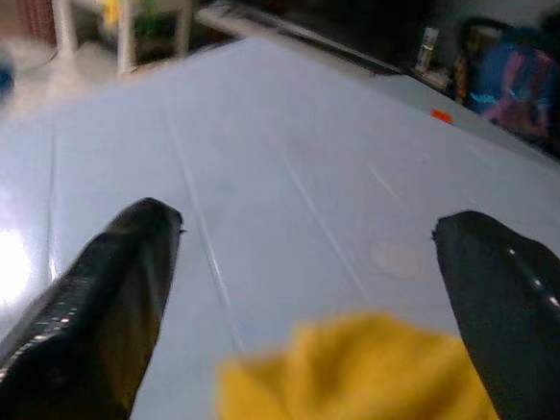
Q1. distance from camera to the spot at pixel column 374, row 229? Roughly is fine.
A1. Roughly 368 mm.

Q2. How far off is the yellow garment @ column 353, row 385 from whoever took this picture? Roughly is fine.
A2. Its depth is about 232 mm.

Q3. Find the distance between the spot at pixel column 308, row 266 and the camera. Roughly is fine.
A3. Roughly 312 mm.

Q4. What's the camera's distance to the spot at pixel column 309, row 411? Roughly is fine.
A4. Roughly 215 mm from the viewpoint.

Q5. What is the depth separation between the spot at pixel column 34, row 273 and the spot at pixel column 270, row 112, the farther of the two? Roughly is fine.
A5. Depth difference is 243 mm.

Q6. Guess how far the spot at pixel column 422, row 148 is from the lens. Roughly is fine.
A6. Close to 527 mm.

